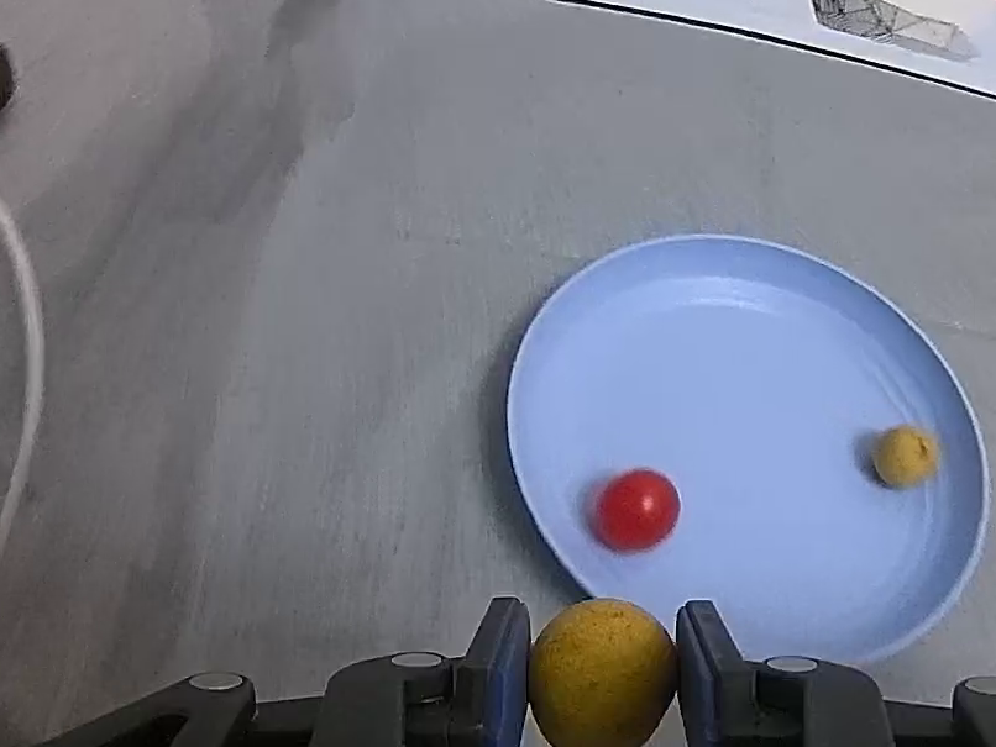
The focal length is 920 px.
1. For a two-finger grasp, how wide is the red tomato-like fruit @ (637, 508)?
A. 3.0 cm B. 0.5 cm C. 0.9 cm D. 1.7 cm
A.
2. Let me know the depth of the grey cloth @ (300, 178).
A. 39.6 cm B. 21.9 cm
A.
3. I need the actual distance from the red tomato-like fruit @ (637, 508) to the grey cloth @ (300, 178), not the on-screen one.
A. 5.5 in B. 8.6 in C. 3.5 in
B.
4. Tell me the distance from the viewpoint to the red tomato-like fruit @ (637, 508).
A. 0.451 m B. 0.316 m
B.
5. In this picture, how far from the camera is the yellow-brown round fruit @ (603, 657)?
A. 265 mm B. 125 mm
B.
